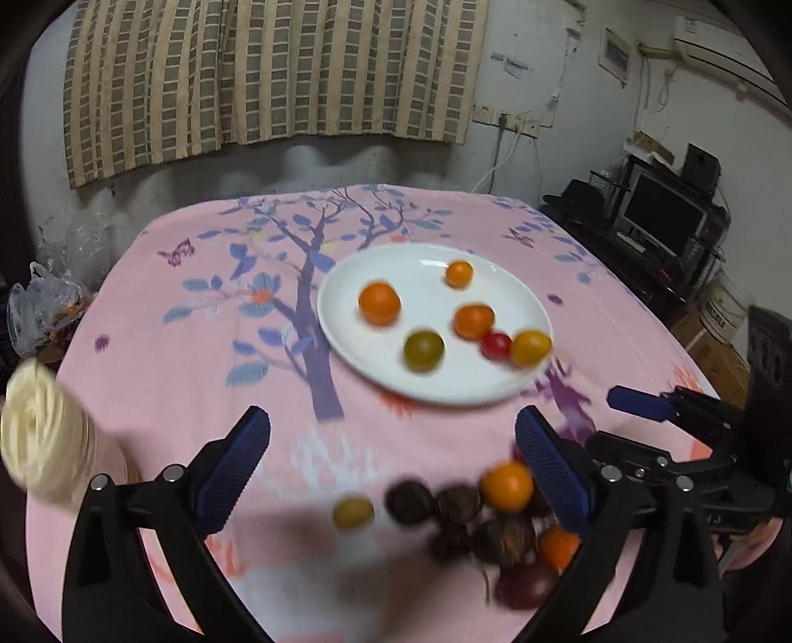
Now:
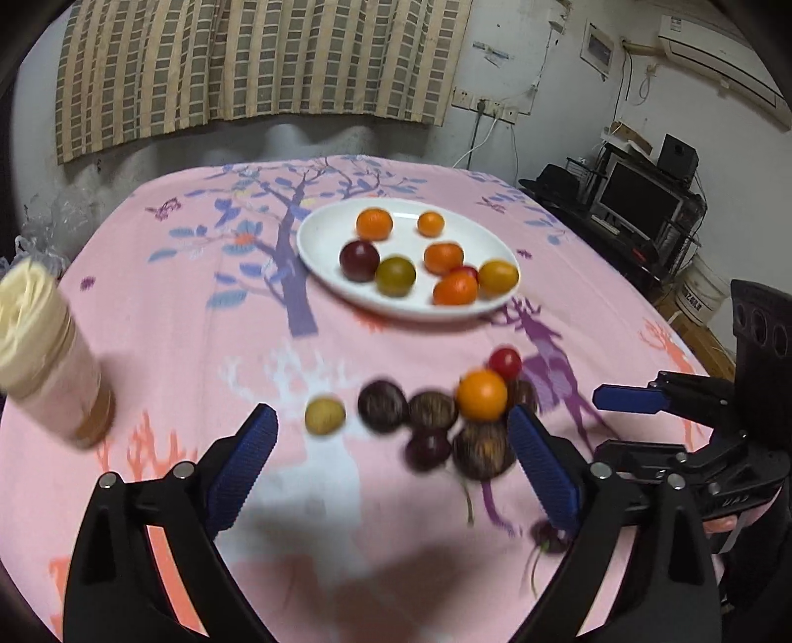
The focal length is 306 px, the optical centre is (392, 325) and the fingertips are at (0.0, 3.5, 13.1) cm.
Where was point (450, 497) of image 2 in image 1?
[471, 580]
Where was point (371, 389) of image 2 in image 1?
[399, 490]
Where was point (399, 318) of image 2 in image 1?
[427, 401]
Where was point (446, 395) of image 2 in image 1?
[472, 488]
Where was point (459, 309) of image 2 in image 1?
[489, 389]
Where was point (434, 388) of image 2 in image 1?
[461, 481]
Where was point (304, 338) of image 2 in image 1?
[330, 423]
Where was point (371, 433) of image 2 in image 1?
[398, 524]
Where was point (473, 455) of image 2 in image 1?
[496, 550]
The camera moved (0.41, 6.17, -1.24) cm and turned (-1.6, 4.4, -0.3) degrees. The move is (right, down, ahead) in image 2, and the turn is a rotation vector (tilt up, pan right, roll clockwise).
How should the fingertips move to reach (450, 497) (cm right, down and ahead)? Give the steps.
In image 1: (471, 580)
Lens distortion: too large to triangulate
Depth by eye ≈ 16.9 cm
Right of the camera ≈ 3.7 cm
Down from the camera ≈ 10.9 cm
From the fingertips = (right, down, depth) − fingertips = (3.7, 10.9, 16.9) − (0.0, 3.5, 13.1) = (3.7, 7.4, 3.8) cm
Between the fingers? no
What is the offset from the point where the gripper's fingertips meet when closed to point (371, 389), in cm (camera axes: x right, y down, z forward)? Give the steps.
In image 1: (399, 490)
Lens distortion: too large to triangulate
Depth by eye ≈ 19.6 cm
Right of the camera = (x − centre x) × depth ÷ focal length = (371 − 392) × 19.6 ÷ 306 = -1.3 cm
Down from the camera = (y − centre y) × depth ÷ focal length = (389 − 325) × 19.6 ÷ 306 = 4.1 cm
From the fingertips = (right, down, depth) − fingertips = (-1.3, 4.1, 19.6) − (0.0, 3.5, 13.1) = (-1.3, 0.6, 6.5) cm
Between the fingers? no
